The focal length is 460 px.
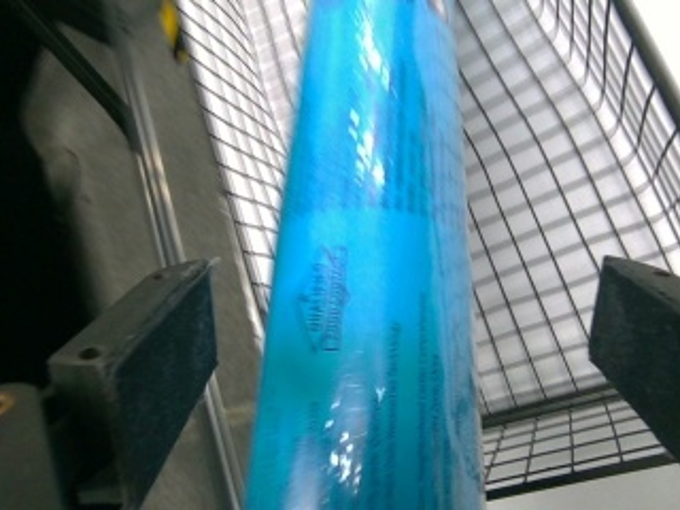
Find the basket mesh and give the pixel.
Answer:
[587, 160]

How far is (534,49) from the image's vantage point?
207mm

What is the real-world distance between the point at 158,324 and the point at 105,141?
4.600 ft

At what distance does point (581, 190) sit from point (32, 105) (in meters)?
1.607

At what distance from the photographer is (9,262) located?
114.8 cm

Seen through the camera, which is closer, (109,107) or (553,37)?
(553,37)

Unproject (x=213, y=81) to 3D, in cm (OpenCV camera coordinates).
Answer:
(-5.7, -7.9, 21.2)

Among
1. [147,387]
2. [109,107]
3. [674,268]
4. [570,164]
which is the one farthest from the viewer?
[109,107]

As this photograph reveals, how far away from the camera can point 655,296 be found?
0.252 ft

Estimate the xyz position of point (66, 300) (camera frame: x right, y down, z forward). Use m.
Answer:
(-0.723, 0.122, 1.242)

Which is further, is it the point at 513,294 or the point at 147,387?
the point at 513,294

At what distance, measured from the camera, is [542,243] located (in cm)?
20.0

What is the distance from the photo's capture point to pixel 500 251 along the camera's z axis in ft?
0.682

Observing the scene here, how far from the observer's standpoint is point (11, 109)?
133.0 cm

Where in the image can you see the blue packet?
(372,264)

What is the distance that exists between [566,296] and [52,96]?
1637 millimetres

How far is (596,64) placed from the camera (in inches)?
7.71

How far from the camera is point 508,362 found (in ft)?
0.663

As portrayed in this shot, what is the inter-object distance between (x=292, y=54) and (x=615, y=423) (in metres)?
0.242
